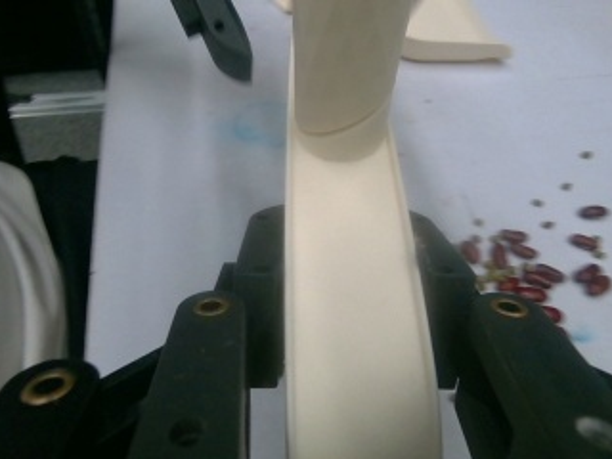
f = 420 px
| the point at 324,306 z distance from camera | 77 mm |
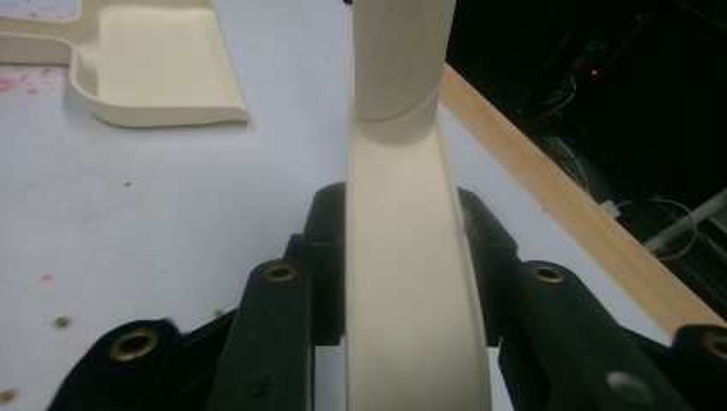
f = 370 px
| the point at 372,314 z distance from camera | 72 mm |
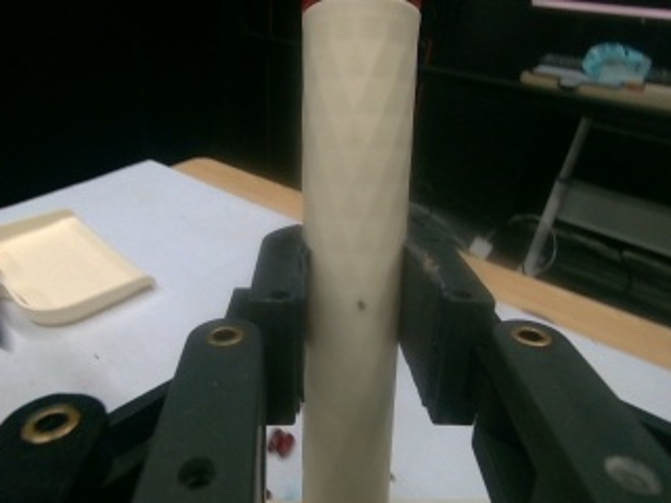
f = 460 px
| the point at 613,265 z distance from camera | 1817 mm |
